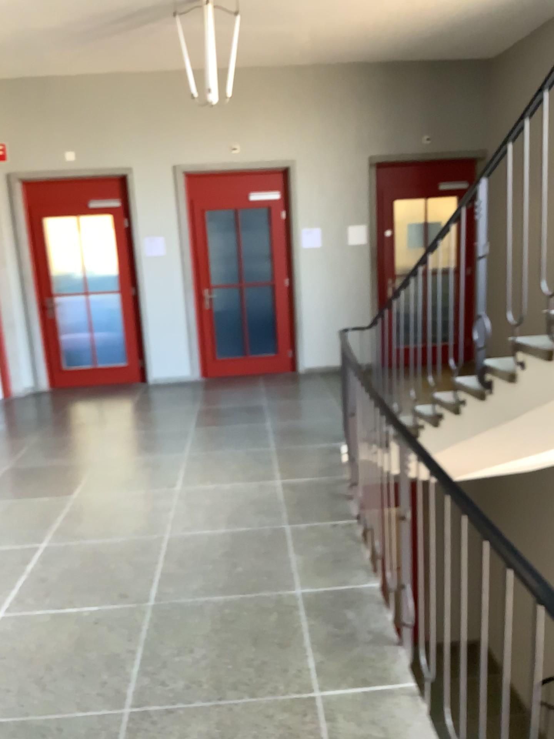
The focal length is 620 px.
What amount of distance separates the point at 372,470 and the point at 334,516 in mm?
818

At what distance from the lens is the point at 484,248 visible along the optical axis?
3047mm

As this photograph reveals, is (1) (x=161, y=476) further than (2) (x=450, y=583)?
Yes

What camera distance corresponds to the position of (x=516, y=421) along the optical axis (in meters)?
3.05

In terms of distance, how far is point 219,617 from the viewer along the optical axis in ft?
8.96

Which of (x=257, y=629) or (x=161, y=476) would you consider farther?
(x=161, y=476)

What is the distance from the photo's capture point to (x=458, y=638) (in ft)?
5.81

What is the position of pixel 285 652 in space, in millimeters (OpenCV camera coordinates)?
(39, 1161, 2486)

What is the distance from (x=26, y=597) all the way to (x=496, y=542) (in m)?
2.41

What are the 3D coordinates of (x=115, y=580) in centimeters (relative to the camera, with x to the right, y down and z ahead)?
(-79, 108, 307)

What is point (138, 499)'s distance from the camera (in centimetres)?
401

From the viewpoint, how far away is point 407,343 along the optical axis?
159 inches

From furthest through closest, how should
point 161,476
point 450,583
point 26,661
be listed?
1. point 161,476
2. point 26,661
3. point 450,583

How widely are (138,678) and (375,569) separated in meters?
1.19

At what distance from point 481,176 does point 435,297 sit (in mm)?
789

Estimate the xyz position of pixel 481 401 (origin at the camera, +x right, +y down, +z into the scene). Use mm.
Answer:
(1093, 211, 3303)

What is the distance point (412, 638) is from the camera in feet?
7.70

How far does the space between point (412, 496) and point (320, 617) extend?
0.83 metres

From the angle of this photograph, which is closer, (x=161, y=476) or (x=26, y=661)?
(x=26, y=661)

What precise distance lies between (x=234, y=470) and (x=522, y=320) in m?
2.35

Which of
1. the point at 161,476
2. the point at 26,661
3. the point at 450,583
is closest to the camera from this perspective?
the point at 450,583

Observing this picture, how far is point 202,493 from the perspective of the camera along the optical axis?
13.3 feet

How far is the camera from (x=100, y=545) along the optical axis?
3.43 meters
